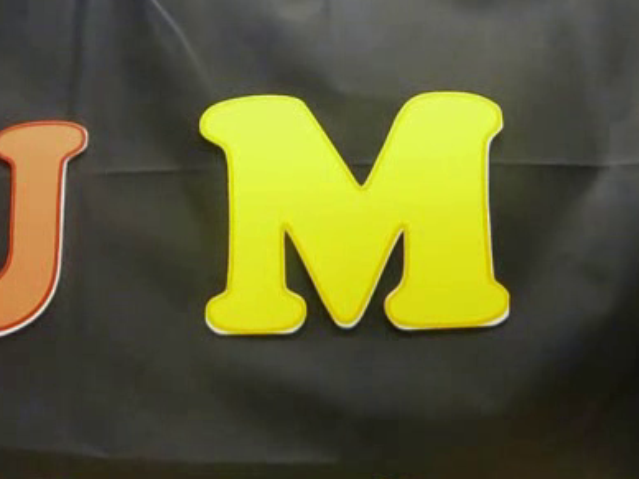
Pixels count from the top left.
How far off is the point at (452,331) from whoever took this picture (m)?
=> 0.557 metres
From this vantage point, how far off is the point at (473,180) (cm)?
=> 56.8 centimetres
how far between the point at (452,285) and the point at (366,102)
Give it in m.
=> 0.244 metres
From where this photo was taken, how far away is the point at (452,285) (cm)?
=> 55.7 centimetres
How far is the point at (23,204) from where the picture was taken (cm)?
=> 52.4 centimetres
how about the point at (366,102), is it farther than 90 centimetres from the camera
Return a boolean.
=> False
